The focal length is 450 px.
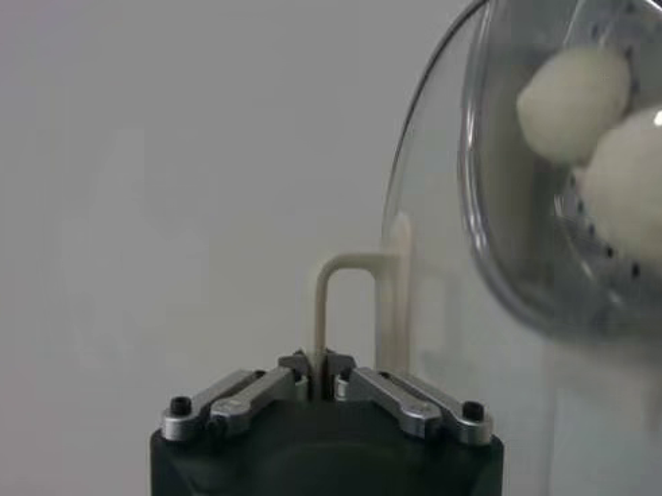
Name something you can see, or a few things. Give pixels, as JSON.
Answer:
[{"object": "glass", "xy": [538, 175]}]

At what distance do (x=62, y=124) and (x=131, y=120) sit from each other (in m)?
0.084

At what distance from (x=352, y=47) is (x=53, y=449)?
615 mm

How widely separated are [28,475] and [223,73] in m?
0.556

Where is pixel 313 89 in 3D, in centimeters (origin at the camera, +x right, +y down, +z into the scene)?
(-2.1, -18.6, 52.2)

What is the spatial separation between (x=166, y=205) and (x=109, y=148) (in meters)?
0.096

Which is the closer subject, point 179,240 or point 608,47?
point 608,47

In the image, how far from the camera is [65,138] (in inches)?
20.00

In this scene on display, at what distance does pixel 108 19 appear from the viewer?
502 millimetres

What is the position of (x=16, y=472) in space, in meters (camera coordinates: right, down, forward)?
(-0.398, 0.284, 0.526)

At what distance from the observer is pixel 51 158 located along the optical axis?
0.509 m

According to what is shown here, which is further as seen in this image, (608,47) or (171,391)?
(171,391)

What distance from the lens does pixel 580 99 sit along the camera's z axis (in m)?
0.294

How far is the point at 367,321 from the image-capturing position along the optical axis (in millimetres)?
548

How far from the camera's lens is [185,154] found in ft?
1.702

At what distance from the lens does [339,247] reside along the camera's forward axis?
538 mm

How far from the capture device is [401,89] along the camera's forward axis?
0.529m
